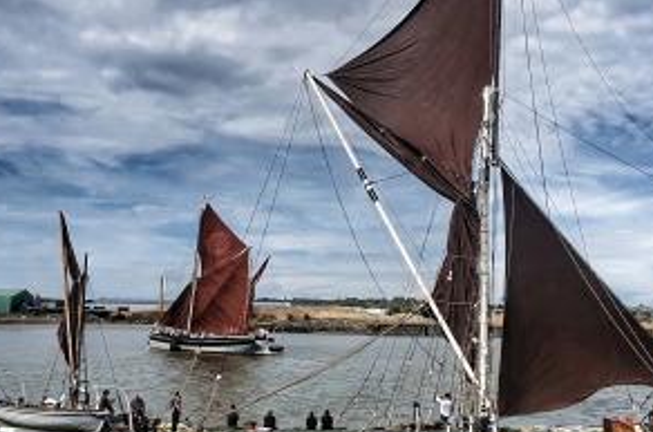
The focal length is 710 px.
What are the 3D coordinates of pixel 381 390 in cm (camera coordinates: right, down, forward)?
(485, 1466, 6130)

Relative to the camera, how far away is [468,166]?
1018 inches

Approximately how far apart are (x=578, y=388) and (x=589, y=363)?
3.25 ft

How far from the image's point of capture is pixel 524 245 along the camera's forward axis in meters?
25.3

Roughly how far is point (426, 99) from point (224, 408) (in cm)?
2974

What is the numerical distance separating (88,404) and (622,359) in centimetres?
1985

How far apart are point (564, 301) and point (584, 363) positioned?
2.37 metres

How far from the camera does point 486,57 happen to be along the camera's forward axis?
25.7 meters

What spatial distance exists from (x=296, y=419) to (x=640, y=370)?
22883mm

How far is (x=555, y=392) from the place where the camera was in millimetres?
25519

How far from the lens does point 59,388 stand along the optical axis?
2273 inches

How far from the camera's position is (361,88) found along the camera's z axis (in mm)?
26413

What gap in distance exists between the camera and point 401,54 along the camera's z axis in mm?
26227

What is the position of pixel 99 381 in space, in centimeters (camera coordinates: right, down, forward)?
(-1909, 1392, 6252)

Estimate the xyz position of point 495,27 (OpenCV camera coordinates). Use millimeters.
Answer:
(6239, -6893, 25464)

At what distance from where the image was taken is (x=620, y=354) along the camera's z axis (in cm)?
2506

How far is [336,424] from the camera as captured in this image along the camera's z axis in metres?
39.9
